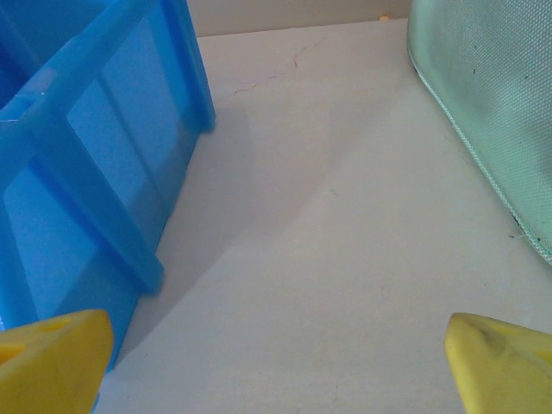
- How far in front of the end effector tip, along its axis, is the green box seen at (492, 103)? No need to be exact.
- Looks like 122mm.
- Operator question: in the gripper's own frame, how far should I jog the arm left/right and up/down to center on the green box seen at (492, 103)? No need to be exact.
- You'd move 117mm right and 40mm up.
